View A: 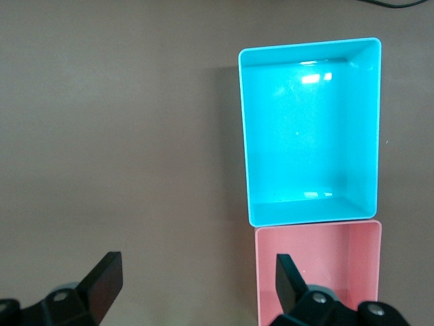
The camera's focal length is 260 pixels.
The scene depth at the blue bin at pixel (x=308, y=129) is 56.5cm.
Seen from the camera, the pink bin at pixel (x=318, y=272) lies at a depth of 62.1cm.
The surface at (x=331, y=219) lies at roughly 49.1cm from the camera.
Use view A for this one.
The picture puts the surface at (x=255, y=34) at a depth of 53.5cm.
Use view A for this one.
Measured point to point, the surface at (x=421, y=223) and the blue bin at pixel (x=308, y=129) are 34.5cm apart.
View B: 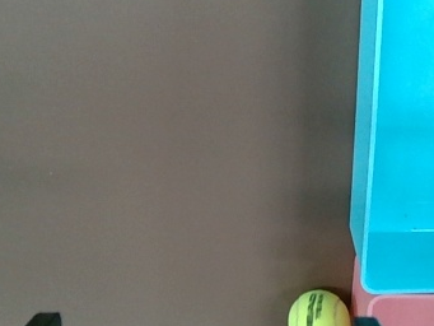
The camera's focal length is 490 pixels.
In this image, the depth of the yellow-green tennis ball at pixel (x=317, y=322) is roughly 52.5cm.
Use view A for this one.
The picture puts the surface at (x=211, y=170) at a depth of 58.5cm.
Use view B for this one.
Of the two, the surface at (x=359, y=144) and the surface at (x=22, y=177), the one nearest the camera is the surface at (x=359, y=144).
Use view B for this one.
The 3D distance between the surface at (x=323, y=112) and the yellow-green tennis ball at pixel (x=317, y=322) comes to 22.4cm.
